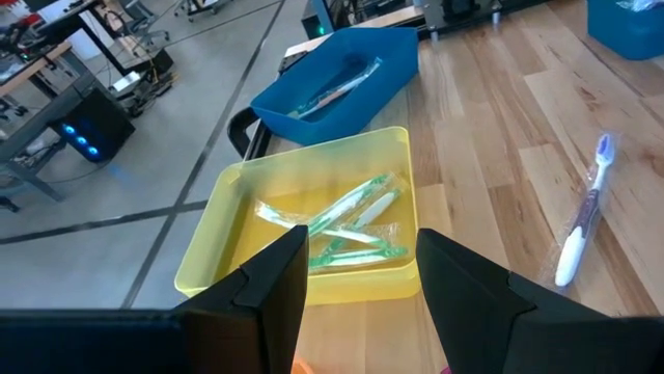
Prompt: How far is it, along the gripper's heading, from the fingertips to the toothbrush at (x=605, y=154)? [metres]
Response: about 0.223 metres

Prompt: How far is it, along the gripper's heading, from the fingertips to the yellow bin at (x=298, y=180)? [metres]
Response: about 0.345 metres

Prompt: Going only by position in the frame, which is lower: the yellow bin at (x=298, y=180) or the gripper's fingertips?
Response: the gripper's fingertips

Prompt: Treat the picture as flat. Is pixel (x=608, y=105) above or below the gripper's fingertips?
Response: above

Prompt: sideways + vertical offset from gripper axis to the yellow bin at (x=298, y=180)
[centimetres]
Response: 6.1 centimetres left / 9.1 centimetres down

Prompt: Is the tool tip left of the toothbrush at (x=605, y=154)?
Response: yes

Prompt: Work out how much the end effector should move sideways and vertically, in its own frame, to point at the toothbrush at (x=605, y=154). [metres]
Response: 0.256 metres right / 0.023 metres down

